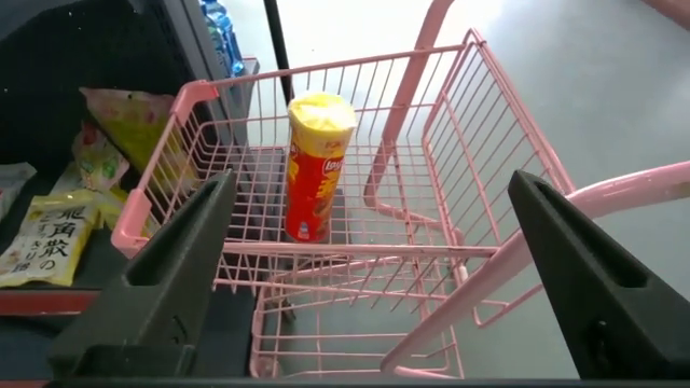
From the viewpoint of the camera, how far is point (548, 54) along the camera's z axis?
76.93 inches

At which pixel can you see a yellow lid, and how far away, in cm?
(321,112), 36.0 cm

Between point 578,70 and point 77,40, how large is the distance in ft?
7.052

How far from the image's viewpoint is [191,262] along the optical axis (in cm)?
8.7

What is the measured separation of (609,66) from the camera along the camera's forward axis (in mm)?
1869

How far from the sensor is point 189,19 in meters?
0.557

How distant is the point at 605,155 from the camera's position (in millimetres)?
1445

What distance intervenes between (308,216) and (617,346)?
39.0 centimetres

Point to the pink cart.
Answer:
(453,140)

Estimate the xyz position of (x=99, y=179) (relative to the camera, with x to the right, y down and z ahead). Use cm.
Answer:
(-32.8, -1.7, 47.2)

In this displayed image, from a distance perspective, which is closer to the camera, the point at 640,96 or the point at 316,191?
the point at 316,191

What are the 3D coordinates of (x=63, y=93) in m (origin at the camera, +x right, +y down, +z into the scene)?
(-0.477, -0.169, 0.596)

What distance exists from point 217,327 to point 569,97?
1.820 metres

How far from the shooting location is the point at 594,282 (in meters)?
0.076

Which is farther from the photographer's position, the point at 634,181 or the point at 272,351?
the point at 272,351

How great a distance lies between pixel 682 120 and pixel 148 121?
2.114 meters

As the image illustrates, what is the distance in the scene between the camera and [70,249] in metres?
0.552

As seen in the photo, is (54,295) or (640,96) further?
(640,96)

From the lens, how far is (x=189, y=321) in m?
0.084
